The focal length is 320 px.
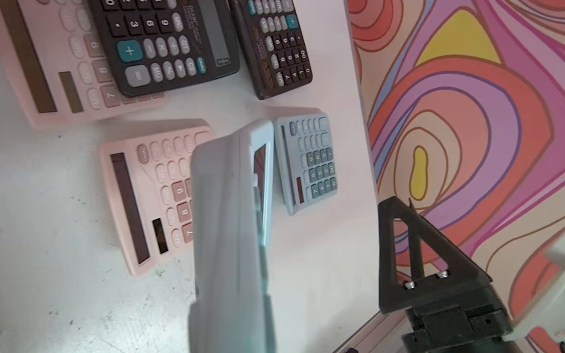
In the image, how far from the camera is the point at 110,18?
0.902ft

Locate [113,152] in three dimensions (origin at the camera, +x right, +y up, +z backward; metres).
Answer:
(-0.156, 0.021, -0.272)

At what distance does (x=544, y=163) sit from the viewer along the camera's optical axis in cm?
50.5

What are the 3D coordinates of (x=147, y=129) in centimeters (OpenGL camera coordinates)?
(-14.5, 4.6, -32.2)

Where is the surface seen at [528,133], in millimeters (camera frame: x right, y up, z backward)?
(335, 54, -511)

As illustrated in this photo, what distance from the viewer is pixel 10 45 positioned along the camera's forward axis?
21.6cm

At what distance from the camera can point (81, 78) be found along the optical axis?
265 mm

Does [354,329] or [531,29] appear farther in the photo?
[354,329]

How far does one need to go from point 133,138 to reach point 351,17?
520mm

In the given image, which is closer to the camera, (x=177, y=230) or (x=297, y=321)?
(x=177, y=230)

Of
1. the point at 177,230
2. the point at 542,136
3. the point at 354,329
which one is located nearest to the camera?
the point at 177,230

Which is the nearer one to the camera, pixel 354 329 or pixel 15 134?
pixel 15 134

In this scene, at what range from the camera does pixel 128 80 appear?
0.286 meters

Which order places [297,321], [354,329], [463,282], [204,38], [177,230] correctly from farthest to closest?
[354,329], [297,321], [204,38], [177,230], [463,282]

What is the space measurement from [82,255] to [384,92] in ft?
1.871

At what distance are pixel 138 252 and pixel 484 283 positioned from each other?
0.872 feet

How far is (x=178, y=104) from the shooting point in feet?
1.146

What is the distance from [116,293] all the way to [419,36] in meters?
0.581

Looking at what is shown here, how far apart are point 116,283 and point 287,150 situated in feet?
0.832

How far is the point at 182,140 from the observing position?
1.108 feet

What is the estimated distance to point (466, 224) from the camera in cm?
59.4

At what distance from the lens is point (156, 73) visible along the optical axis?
305 millimetres

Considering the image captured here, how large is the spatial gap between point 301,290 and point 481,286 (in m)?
0.284
